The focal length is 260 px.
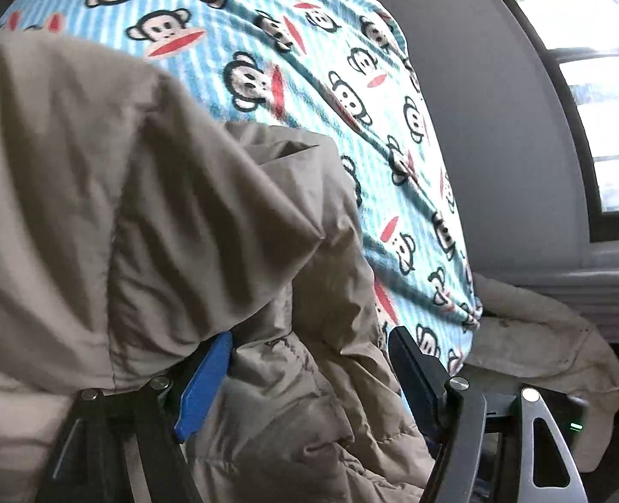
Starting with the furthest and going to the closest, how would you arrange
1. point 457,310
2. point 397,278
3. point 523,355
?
point 523,355 → point 457,310 → point 397,278

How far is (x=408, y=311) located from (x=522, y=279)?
61.4cm

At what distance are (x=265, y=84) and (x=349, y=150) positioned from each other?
11.5 cm

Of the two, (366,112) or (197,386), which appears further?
(366,112)

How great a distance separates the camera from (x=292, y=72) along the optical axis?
0.786 ft

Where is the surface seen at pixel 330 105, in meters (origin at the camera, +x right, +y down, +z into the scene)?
(0.023, -0.165, 0.266)

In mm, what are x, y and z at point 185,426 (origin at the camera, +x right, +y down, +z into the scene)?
(-38, 52, 61)

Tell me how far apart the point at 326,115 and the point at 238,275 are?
226mm

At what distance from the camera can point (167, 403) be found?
0.211 feet

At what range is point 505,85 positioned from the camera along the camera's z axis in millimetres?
459

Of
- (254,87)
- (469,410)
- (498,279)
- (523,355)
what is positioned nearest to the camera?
(469,410)

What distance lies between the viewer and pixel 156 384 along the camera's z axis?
0.069m

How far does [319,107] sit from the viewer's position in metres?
0.256

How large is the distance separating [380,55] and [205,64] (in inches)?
11.88

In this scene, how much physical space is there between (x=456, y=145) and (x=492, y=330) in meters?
0.551

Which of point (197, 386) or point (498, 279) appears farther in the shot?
point (498, 279)

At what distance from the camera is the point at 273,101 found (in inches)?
8.81

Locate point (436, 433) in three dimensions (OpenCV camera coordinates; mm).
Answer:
(39, 55, 60)

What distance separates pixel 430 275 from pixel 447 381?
0.968 feet

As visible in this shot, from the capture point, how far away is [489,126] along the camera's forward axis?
55.0 cm

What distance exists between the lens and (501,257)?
2.191 ft

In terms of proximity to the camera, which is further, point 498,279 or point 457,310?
point 498,279

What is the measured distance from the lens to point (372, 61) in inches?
12.88
